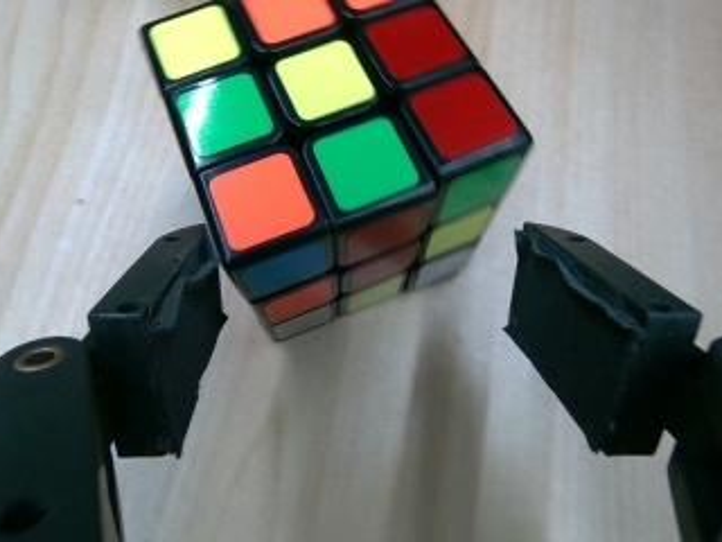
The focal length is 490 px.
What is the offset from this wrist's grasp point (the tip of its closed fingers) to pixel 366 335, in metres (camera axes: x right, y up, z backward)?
(-0.003, -0.010, -0.016)

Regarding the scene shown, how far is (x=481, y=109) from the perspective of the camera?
0.252 ft

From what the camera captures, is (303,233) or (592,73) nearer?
(303,233)

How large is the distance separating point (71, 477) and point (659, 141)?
172mm

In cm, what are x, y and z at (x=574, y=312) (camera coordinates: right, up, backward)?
(3.4, -0.7, -8.1)

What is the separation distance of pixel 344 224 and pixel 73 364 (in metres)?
0.041

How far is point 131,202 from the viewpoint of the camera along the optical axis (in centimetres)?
14.0

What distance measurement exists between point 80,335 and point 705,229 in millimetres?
175

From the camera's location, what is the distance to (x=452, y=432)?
0.396ft

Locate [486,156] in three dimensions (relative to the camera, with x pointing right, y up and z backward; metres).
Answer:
(0.019, 0.017, -0.075)

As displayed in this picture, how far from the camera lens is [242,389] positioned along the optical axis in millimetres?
122

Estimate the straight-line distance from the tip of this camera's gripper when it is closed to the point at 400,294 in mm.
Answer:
21

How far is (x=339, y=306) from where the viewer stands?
0.388 ft

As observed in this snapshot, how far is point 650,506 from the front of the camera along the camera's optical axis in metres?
0.117

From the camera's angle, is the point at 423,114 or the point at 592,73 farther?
the point at 592,73

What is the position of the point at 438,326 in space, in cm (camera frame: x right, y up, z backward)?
(2.0, -1.5, -13.0)

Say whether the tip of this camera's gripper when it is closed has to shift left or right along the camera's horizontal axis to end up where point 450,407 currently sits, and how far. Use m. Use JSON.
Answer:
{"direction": "right", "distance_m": 0.018}

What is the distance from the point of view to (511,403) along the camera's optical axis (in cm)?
12.4

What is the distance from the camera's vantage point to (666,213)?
0.475ft

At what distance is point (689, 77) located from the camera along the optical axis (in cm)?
16.3

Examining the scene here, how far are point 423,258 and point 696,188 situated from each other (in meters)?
0.099

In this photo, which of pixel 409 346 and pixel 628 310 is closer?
pixel 628 310

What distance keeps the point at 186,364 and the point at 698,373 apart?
7.3cm

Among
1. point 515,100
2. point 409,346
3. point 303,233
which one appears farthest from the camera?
point 515,100

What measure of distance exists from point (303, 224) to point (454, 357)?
0.234ft

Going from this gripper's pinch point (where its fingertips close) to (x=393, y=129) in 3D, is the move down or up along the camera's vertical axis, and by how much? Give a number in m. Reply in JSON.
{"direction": "up", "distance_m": 0.028}

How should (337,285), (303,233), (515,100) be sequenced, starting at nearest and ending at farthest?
(303,233), (337,285), (515,100)
